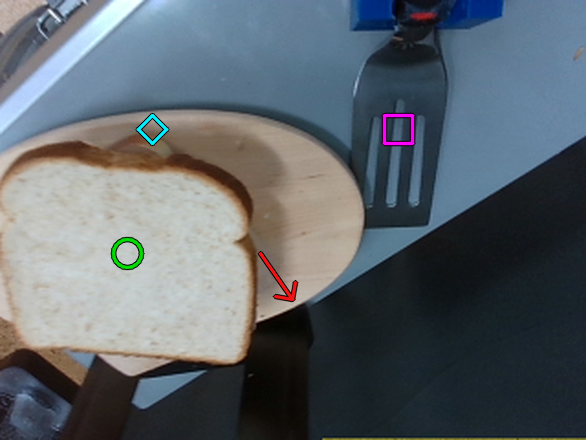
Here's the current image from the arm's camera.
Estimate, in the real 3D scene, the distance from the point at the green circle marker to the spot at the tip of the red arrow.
roughly 9.7 cm
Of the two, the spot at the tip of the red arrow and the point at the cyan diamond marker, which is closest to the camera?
It's the point at the cyan diamond marker.
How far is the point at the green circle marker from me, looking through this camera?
Roughly 22.8 cm from the viewpoint.
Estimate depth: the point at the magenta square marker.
I'd say 26.5 cm.
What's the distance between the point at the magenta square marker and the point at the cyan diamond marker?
I get 11.3 cm.
